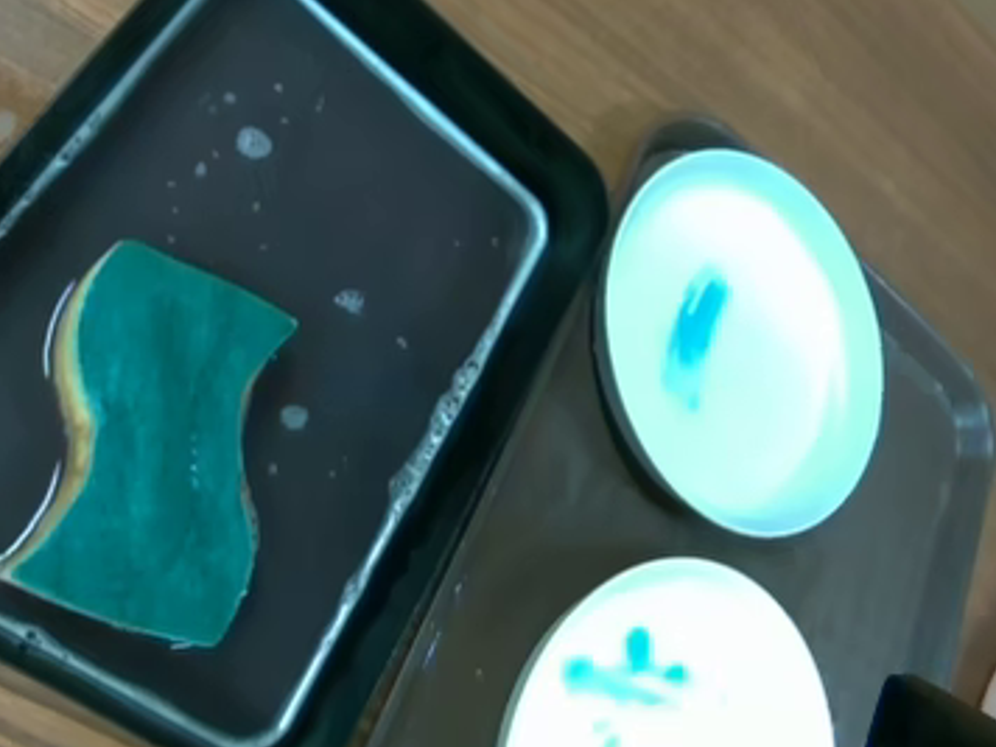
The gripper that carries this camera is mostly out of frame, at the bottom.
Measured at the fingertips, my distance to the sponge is 19.9 centimetres.
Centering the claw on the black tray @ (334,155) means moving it 3.1 centimetres left and 0.5 centimetres up.
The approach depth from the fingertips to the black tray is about 28.4 centimetres.
